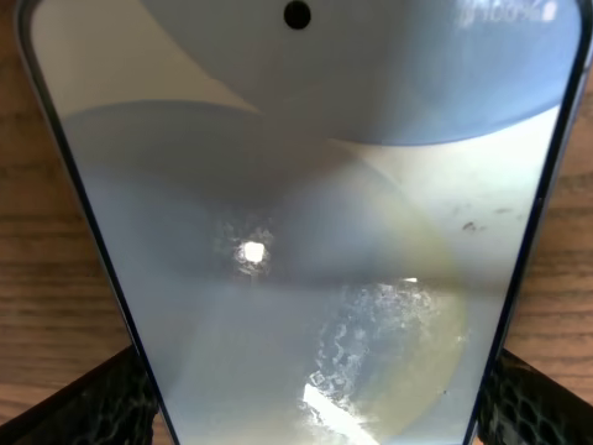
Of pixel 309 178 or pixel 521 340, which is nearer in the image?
pixel 309 178

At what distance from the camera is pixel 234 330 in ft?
0.263

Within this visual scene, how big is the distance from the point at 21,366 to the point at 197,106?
3.52 inches

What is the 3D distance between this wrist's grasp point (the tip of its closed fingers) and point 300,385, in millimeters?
9

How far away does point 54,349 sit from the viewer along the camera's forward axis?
0.101 meters

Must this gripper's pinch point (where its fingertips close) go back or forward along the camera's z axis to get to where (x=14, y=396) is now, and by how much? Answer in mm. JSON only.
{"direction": "forward", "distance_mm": 17}

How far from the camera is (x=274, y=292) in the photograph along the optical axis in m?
0.075

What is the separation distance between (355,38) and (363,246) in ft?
0.106

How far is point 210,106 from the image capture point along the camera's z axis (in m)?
0.059

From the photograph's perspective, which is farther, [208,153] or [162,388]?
[162,388]

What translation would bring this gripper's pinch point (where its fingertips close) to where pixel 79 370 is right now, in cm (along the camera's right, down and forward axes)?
(-6.0, 0.3, 1.0)

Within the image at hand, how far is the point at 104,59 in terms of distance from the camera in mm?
58

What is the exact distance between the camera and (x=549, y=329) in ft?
0.283

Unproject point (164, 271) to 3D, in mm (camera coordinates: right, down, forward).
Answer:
(-24, 9, 74)

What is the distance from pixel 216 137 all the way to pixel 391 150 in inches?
1.03

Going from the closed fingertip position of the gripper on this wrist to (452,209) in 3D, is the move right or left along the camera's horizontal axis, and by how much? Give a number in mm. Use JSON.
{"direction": "right", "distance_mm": 19}

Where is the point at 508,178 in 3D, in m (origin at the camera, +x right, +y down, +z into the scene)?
(0.032, -0.007, 0.059)

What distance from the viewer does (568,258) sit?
0.250ft

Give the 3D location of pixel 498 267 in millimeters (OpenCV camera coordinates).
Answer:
(35, 8, 68)

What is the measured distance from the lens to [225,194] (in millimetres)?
66

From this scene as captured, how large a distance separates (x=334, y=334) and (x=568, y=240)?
0.161ft

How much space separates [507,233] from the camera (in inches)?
2.53

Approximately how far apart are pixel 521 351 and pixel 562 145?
0.178 feet

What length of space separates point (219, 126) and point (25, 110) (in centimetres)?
3.4

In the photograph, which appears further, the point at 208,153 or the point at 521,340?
the point at 521,340
